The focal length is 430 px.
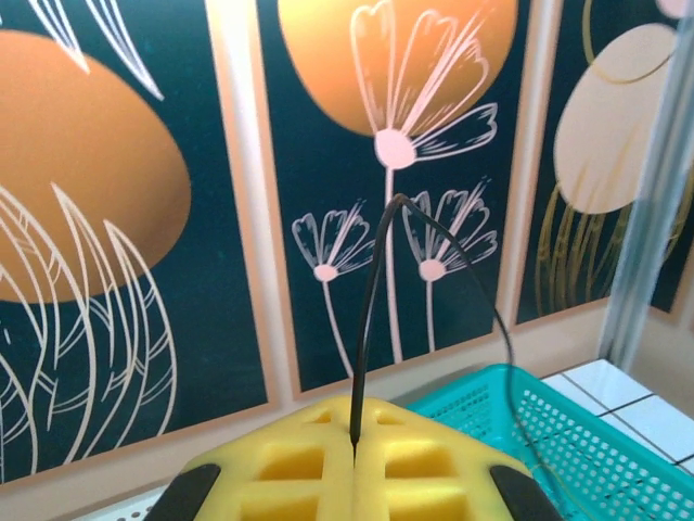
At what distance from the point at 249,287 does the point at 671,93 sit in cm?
63.4

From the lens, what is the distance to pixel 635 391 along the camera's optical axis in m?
0.685

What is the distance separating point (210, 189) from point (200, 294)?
0.114m

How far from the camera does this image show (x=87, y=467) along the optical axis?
0.481 metres

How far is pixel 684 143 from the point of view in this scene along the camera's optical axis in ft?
1.997

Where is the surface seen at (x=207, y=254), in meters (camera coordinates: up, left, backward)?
(0.009, 0.141, -0.441)

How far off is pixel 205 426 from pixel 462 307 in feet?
1.229

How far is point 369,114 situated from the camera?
1.472ft

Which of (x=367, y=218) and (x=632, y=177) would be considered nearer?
(x=367, y=218)

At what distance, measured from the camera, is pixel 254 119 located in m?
0.408

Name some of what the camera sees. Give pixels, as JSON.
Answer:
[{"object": "black cable", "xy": [367, 312]}]

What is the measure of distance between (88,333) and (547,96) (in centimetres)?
58.6

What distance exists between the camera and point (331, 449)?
0.070 metres

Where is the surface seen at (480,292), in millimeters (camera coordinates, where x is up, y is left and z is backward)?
(-42, -195, -613)

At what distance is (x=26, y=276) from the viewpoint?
1.264 ft

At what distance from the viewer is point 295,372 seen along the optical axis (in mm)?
542

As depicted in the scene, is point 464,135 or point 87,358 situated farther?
point 464,135

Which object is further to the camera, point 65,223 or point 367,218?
point 367,218
